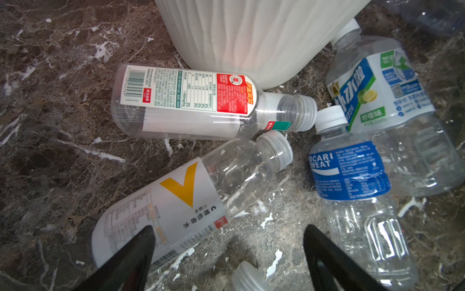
If the blue-labelled bottle at pixel 352,184 slid into the yellow-marked bottle at pixel 188,203, which way would the yellow-marked bottle at pixel 188,203 get knocked from the camera's view, right or left?
Answer:
Left.
Pulling the blue-labelled bottle at pixel 352,184 to centre it in the picture: is the trailing edge its right or left side?
Answer:
Right.
